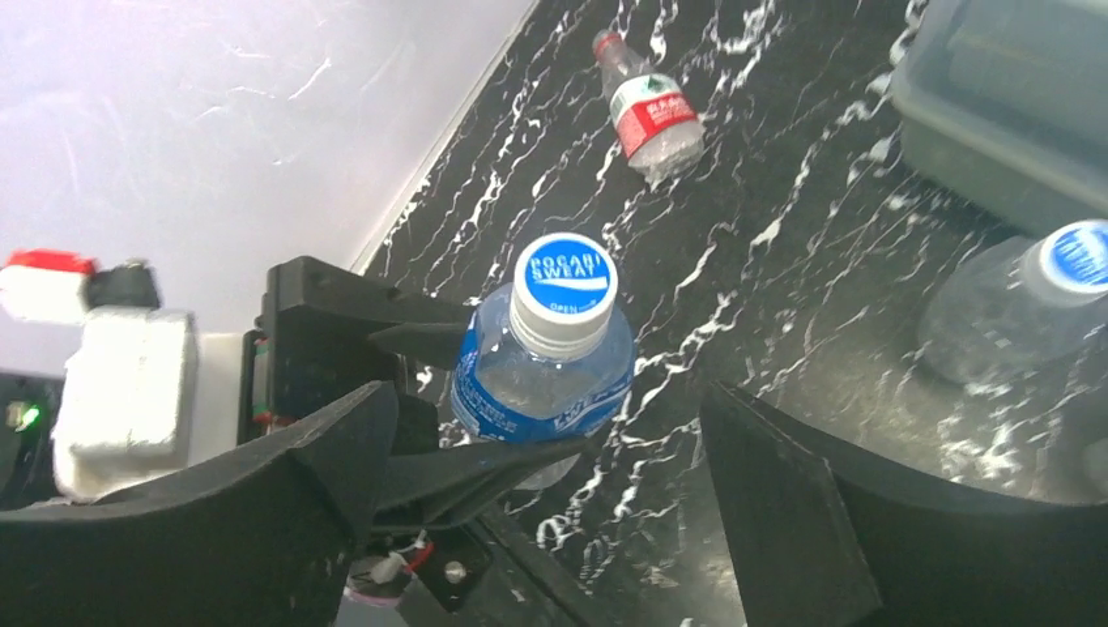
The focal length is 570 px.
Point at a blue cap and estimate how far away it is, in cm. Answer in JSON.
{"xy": [1079, 255], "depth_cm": 22.3}
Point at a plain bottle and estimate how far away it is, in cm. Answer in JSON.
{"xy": [994, 319], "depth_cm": 27.6}
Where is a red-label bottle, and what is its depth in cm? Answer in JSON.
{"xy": [653, 120], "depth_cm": 50.6}
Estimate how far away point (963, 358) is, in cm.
34.9
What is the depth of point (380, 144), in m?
0.69
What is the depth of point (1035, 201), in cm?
35.7
